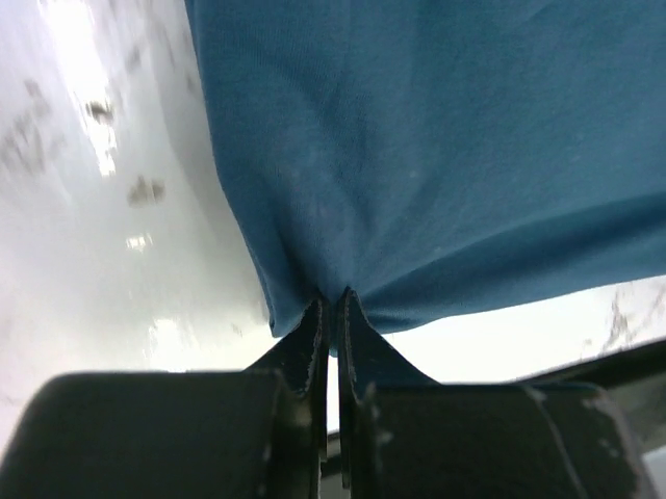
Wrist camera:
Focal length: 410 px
* **farther from viewpoint the spot at (591, 200) vs the spot at (22, 69):** the spot at (591, 200)
* **the spot at (244, 360) depth from viewpoint:** 7 in
* **the spot at (479, 150) depth estimate:** 6 in
